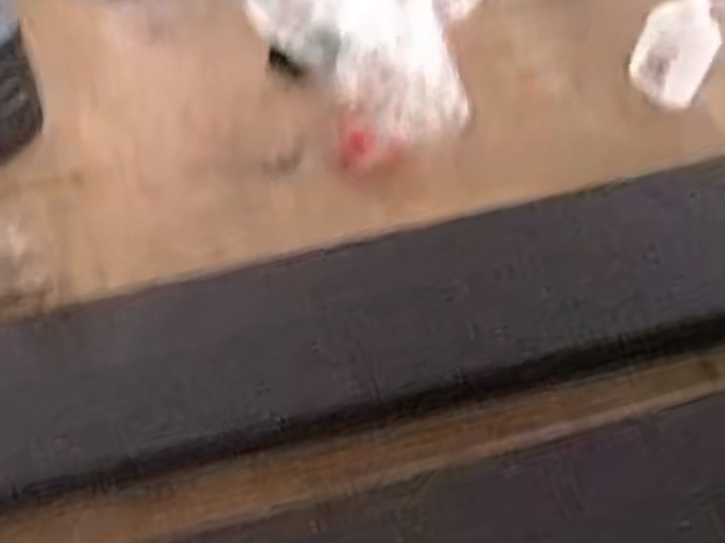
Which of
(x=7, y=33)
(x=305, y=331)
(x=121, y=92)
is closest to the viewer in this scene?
(x=7, y=33)

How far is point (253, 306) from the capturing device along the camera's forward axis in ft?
1.84

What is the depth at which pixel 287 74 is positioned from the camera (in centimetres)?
64.2

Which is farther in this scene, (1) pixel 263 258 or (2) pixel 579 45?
(2) pixel 579 45

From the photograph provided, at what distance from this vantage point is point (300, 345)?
0.57 metres

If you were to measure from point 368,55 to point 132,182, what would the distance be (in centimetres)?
17.0

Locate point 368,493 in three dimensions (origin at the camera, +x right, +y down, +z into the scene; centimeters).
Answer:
(0.1, 12.3, 55.7)

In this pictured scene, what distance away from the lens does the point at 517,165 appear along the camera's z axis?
0.64 meters

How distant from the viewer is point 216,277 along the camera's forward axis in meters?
0.56

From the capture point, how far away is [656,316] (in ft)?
1.91

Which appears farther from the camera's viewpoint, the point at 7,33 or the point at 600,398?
the point at 600,398

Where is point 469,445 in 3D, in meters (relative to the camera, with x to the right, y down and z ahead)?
(0.060, 0.099, 0.578)

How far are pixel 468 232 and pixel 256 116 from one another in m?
0.15

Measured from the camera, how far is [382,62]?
23.23 inches

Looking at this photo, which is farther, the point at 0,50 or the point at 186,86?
the point at 186,86

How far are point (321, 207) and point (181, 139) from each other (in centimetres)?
10.7

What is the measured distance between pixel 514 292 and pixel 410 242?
68 mm

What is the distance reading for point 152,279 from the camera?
55.4cm

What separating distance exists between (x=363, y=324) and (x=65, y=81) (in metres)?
0.26

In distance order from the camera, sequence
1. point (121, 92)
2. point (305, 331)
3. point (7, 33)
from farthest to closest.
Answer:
point (121, 92), point (305, 331), point (7, 33)

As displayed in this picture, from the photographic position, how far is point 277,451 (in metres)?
0.55

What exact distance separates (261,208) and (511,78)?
0.19 m

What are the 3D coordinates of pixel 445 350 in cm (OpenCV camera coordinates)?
(4.8, 4.6, 58.7)
